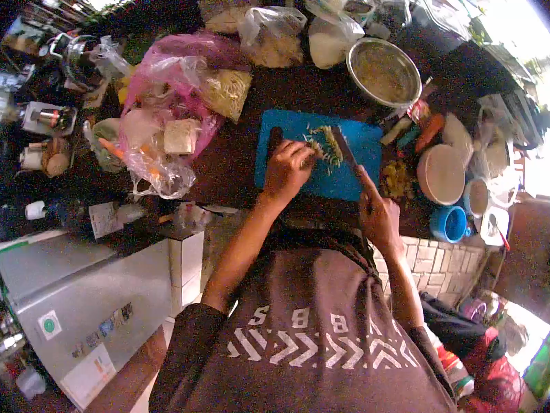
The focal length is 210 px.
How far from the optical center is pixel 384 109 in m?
0.45

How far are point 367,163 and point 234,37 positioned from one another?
18.63 inches

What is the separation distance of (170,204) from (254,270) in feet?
2.93

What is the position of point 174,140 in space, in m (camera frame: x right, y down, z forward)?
(-0.238, -0.157, 0.447)

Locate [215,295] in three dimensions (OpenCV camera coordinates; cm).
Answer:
(-10.2, 15.3, 33.0)

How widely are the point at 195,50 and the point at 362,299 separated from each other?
666 mm

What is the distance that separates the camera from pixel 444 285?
5.279 ft

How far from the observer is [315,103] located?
0.45 m

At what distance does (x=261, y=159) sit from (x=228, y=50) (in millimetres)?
310

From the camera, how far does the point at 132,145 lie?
1.412 ft

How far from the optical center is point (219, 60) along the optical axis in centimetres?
42.3

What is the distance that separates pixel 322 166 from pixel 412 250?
1571 mm

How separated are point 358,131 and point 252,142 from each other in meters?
0.25

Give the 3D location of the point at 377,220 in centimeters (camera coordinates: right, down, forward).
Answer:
(20.5, 2.7, 39.0)

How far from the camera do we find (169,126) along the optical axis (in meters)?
0.44

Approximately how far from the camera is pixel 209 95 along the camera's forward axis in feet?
1.43

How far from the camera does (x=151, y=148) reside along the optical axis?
1.445ft

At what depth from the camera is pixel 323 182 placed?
1.497 ft
